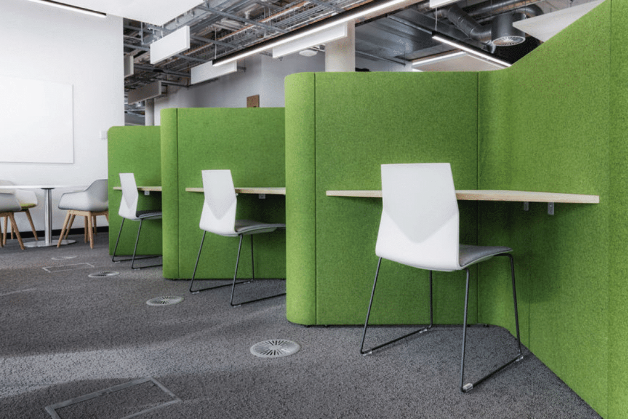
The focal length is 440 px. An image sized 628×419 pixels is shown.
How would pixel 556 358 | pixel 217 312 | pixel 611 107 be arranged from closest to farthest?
1. pixel 611 107
2. pixel 556 358
3. pixel 217 312

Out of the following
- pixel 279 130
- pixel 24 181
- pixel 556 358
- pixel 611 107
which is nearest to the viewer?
pixel 611 107

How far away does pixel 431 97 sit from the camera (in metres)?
2.40

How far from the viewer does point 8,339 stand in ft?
7.27

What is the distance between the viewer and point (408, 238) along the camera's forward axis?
194 centimetres

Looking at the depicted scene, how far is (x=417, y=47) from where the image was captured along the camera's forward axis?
347 inches

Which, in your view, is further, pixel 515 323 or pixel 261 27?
pixel 261 27

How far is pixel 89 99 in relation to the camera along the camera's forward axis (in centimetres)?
677

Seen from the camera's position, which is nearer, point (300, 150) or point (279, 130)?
point (300, 150)

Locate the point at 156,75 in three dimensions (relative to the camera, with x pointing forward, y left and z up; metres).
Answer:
(11.31, 4.07, 3.47)

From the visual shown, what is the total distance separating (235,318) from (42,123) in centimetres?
544

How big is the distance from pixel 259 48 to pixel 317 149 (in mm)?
4990

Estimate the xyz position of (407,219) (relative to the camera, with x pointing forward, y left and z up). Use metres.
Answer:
(1.92, -0.41, -0.04)

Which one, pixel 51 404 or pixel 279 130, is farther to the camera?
pixel 279 130

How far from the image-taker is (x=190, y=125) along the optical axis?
3.53 m

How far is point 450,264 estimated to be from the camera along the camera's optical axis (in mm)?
1779

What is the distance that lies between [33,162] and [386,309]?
5.97 metres

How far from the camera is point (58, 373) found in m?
1.83

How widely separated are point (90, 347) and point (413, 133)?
1992mm

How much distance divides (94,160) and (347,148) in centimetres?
566

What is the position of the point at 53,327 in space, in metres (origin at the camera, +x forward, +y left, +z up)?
(2.42, 1.44, -0.65)

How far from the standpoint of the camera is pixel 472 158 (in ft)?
8.03

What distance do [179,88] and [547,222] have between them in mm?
11977
